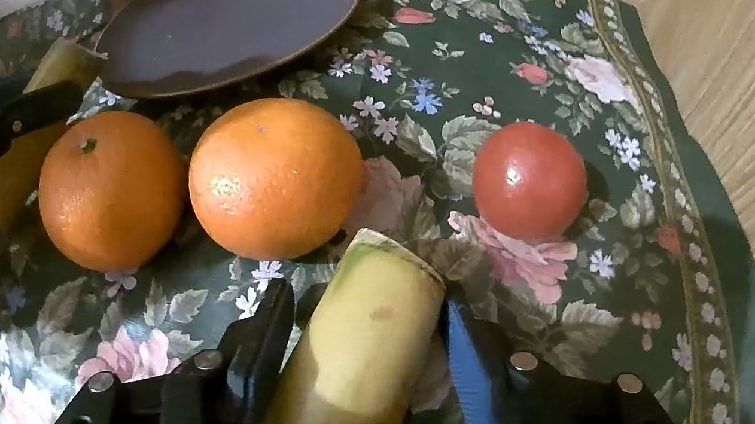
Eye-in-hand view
Input: Grasp planning: width of the large orange at [275, 170]?
A. 3.3 centimetres B. 5.8 centimetres C. 1.9 centimetres D. 1.1 centimetres
Output: B.
Input: camera to the large orange at [275, 170] distance pls
A. 10.9 centimetres B. 15.5 centimetres C. 7.7 centimetres
Output: A.
Input: the red tomato vs the dark round plate, which is further away
A. the dark round plate B. the red tomato
Output: A.
